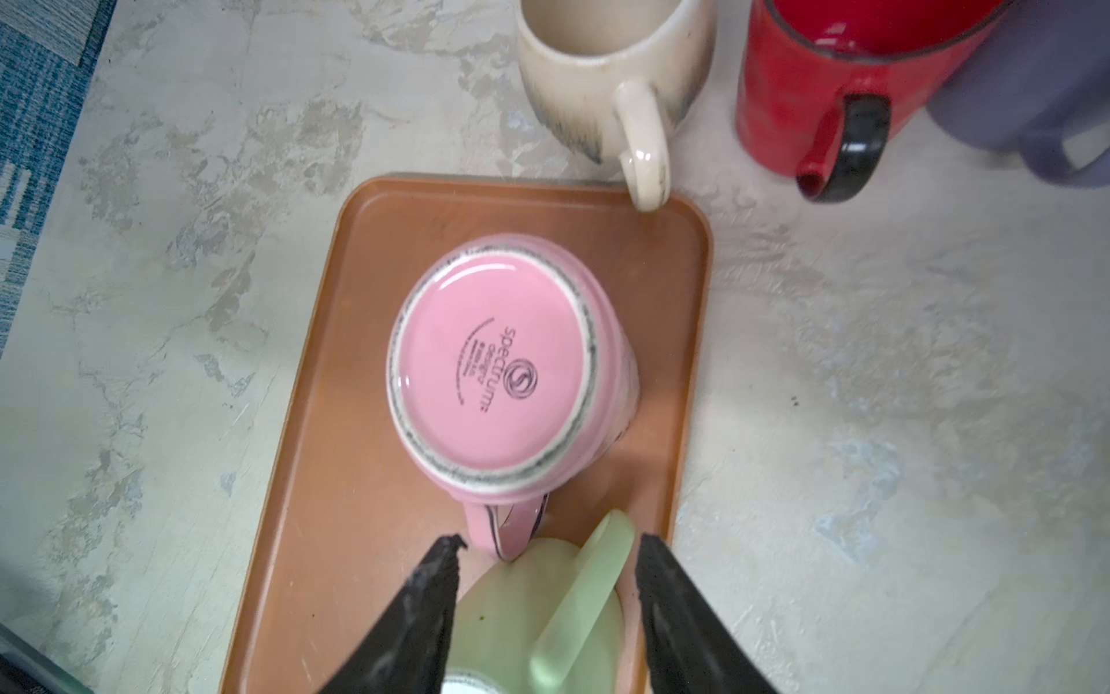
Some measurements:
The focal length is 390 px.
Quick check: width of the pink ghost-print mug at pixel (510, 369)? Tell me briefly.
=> Roughly 8.2 cm.
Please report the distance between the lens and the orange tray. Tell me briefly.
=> Maybe 26.5 cm.
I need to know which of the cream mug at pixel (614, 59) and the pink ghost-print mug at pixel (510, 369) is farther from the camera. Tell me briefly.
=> Looks like the cream mug.
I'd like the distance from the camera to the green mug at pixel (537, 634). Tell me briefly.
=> 14.2 cm from the camera.
